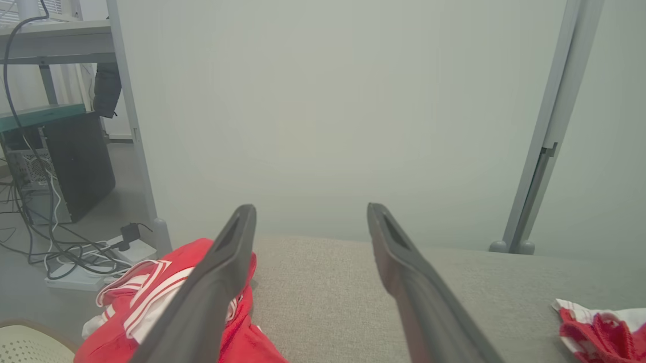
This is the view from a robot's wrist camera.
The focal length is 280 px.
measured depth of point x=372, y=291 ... 0.353 m
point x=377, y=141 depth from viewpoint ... 0.682 m
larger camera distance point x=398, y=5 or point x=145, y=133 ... point x=145, y=133
